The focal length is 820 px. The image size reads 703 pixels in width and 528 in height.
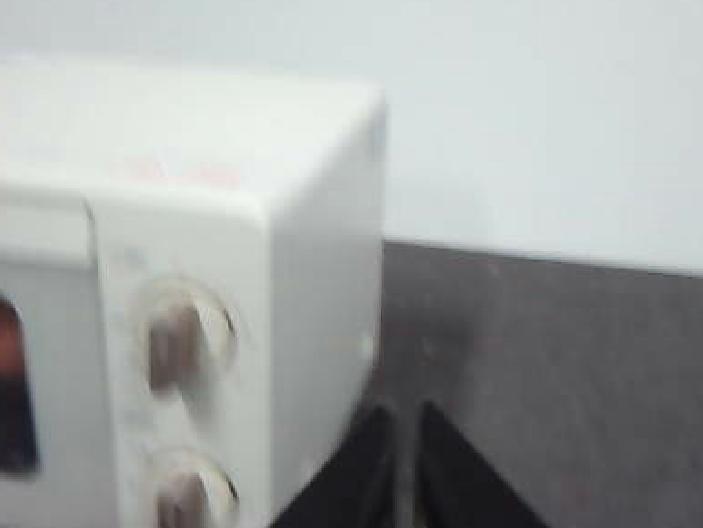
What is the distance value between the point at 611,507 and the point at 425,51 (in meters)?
0.400

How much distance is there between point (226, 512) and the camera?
324 mm

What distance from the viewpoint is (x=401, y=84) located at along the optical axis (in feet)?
2.290

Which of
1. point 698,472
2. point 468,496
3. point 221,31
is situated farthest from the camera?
point 221,31

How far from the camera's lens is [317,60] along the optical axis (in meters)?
0.705

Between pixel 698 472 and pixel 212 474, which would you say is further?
pixel 698 472

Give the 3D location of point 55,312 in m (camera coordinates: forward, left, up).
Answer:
(0.309, 0.108, -0.017)

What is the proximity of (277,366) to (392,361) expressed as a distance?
277mm

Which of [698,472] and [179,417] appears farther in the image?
[698,472]

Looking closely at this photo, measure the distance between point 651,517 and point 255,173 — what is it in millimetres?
290

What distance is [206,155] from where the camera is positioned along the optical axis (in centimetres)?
32.0

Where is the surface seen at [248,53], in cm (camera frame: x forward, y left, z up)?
(71.4, 8.9, 18.3)

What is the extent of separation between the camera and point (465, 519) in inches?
3.41

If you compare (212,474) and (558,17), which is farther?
(558,17)

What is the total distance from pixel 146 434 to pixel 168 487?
0.022 meters

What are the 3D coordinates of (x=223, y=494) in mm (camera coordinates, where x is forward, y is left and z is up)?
(320, 49, -88)

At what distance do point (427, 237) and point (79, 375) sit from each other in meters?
0.471

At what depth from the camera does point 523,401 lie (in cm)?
53.3

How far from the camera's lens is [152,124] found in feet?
1.174

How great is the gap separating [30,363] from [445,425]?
248mm

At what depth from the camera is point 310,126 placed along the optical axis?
1.203ft

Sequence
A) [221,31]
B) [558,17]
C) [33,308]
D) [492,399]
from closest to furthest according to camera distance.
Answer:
1. [33,308]
2. [492,399]
3. [558,17]
4. [221,31]

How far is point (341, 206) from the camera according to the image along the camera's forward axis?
366mm
